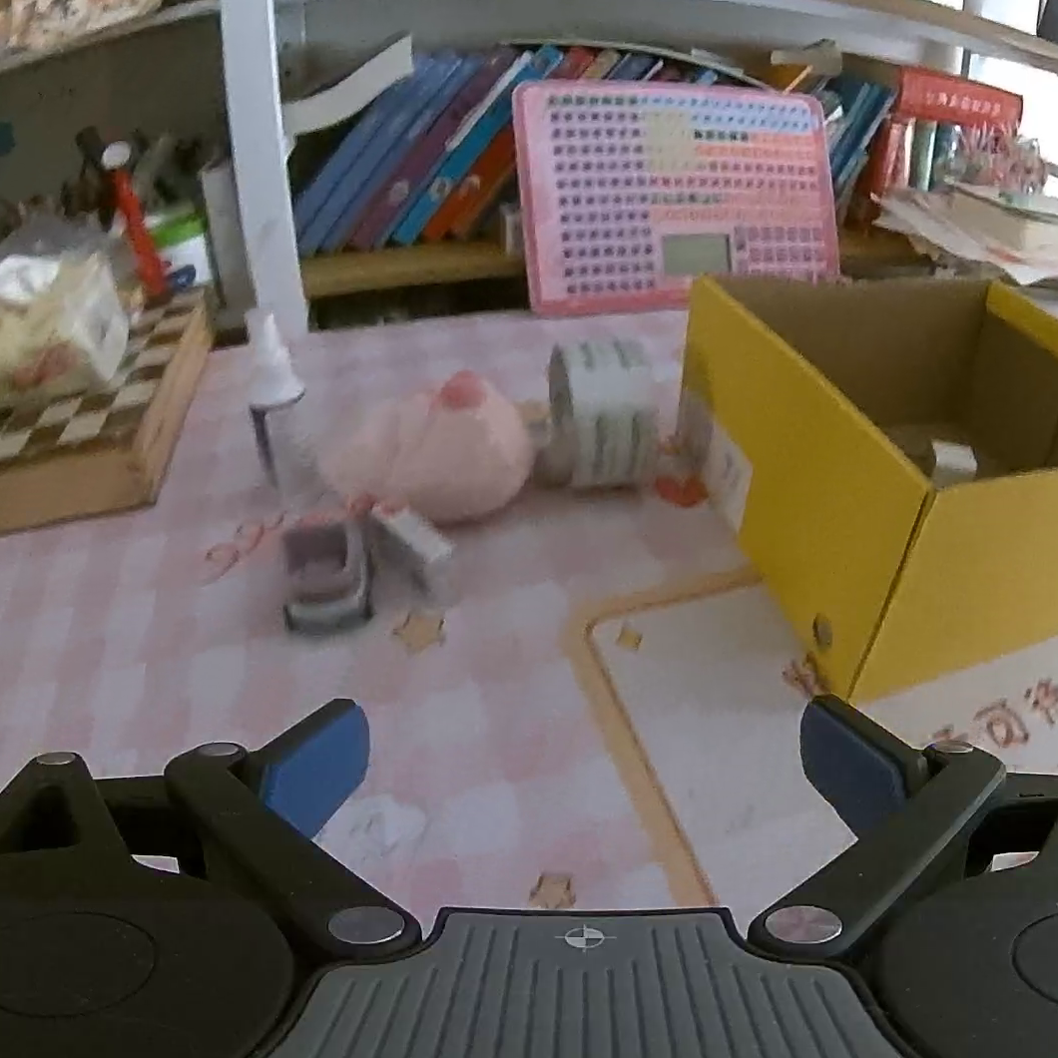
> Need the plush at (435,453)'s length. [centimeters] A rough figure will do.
Approximately 10 cm.
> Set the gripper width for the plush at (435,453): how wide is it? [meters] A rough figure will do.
0.07 m or so.
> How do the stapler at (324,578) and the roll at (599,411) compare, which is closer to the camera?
The stapler is nearer the lens.
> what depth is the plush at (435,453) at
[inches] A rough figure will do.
That's 14 in.
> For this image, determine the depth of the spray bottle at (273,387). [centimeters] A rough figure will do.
It's roughly 37 cm from the lens.
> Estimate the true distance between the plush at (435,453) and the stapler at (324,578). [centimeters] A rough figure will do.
approx 8 cm
